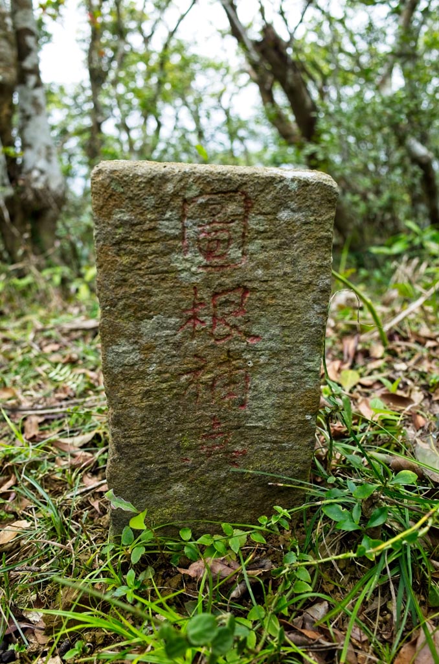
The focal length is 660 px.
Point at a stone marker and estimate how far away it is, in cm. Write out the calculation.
Pixel: (212, 334)
Opposite edges: (203, 530), (214, 166)
Span in the image = √((214 − 203)² + (530 − 166)²) = 364 px
Real span ≈ 22.2 cm
Depth = focal length × real span / span in the image = 660 × 22.2 / 364 = 40.3 cm
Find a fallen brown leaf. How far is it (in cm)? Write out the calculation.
Pixel: (212, 566)
Opposite edges: (177, 569), (239, 566)
Span in the image = √((239 − 177)² + (569 − 566)²) = 62 px
Real span ≈ 3.8 cm
Depth = focal length × real span / span in the image = 660 × 3.8 / 62 = 40.5 cm
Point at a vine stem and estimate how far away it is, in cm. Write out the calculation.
Pixel: (366, 304)
Opposite edges: (334, 270), (388, 344)
Span in the image = √((388 − 334)² + (344 − 270)²) = 92 px
Real span ≈ 8.3 cm
Depth = focal length × real span / span in the image = 660 × 8.3 / 92 = 59.5 cm
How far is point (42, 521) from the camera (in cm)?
46.6
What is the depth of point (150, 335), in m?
0.397
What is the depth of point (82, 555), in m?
0.436
